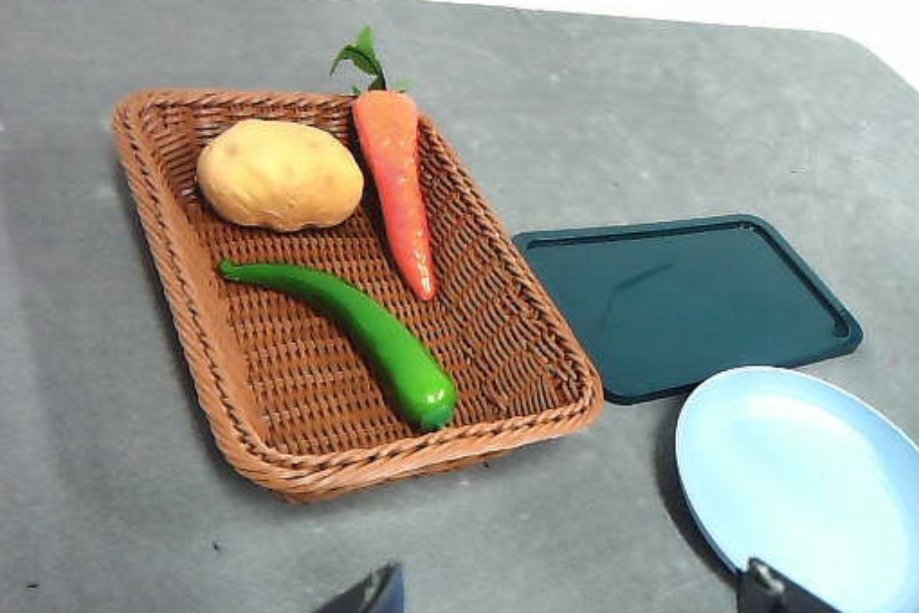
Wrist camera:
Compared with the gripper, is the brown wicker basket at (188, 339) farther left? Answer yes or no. Yes
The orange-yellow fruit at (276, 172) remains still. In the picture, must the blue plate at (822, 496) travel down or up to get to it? Up
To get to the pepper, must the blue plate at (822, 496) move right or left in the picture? Left
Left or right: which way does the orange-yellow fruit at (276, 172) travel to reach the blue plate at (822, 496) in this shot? Right
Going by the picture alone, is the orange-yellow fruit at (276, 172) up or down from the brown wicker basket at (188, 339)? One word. Up
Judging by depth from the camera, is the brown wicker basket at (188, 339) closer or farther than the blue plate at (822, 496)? Closer
